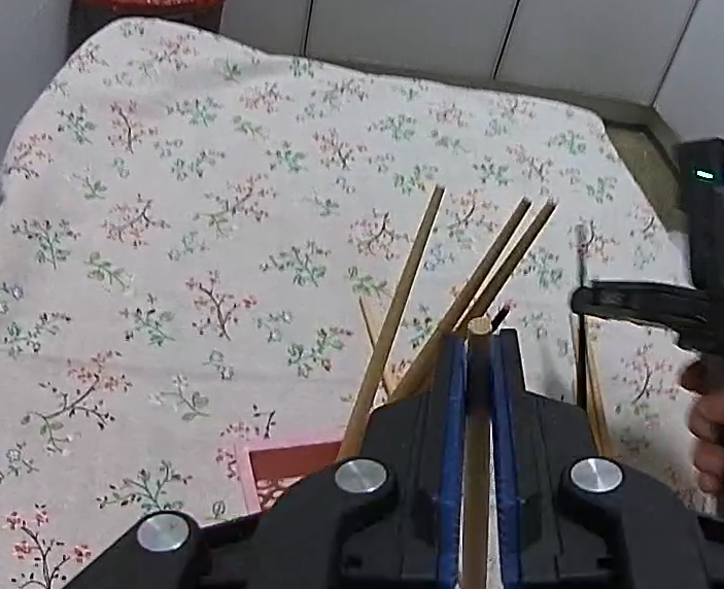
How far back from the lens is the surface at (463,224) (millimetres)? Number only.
547
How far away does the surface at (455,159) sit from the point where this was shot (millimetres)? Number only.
609
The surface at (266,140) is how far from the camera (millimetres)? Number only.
580
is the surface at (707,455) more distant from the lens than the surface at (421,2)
no
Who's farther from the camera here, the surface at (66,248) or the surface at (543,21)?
surface at (543,21)
